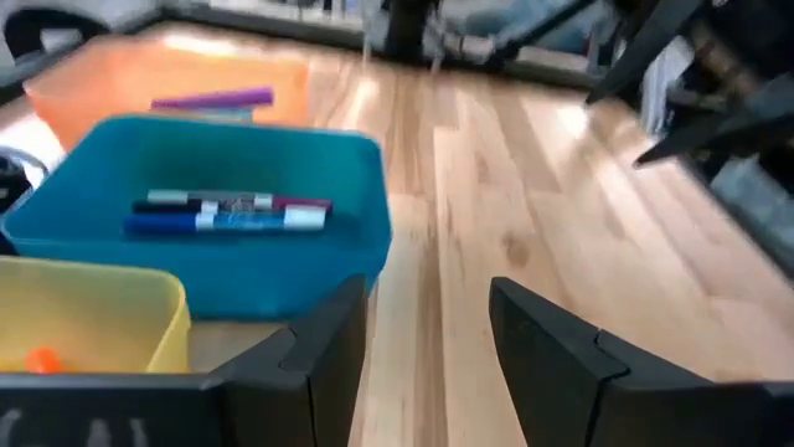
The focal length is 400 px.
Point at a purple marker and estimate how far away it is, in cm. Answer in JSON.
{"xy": [252, 97], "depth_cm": 38.7}
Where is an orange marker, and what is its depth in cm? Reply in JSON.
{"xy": [42, 358], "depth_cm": 19.7}
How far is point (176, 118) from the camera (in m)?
0.276
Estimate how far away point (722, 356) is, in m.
0.277
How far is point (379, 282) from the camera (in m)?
0.283
